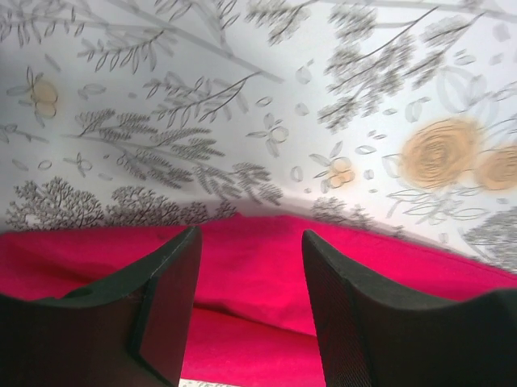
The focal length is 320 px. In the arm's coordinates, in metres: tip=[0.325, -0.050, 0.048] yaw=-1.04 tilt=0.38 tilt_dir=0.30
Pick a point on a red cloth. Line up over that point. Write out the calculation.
Red cloth: at (252, 280)
Spot straight below the gripper: (245, 204)
Error right in the picture ≈ 0.004 m
Error up in the picture ≈ -0.047 m
Picture right, in the arm's axes = (cos(yaw), sin(yaw)) = (cos(-1.04), sin(-1.04)) = (0.506, -0.862)
Picture up, in the arm's axes = (-sin(yaw), cos(yaw)) = (0.862, 0.506)
Move = error right × picture right + error up × picture up = 0.004 × (0.506, -0.862) + (-0.047) × (0.862, 0.506) = (-0.038, -0.027) m
New position = tip + move = (0.325, -0.050) + (-0.038, -0.027) = (0.287, -0.077) m
Length of the move = √((-0.038)² + (-0.027)²) = 0.047 m
Lined up before the move (within 0.02 m)? 0.047 ≥ 0.02, so no
